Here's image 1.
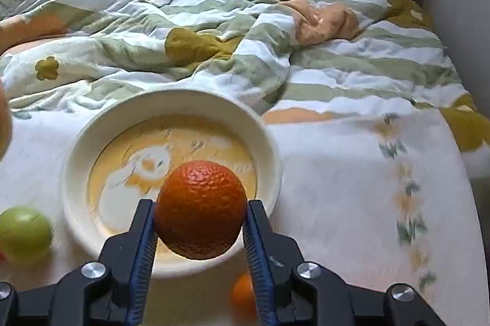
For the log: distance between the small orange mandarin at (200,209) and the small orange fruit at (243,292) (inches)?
5.5 inches
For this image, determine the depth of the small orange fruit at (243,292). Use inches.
8.1 inches
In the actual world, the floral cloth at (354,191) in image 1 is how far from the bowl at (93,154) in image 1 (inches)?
10.4 inches
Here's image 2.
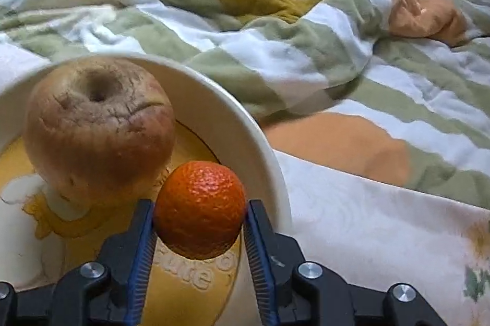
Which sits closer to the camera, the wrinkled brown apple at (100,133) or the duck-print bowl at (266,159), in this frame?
the wrinkled brown apple
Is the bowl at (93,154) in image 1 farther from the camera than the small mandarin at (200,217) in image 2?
yes
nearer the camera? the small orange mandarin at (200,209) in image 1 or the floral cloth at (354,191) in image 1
the small orange mandarin
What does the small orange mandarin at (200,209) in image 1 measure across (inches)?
1.2 inches
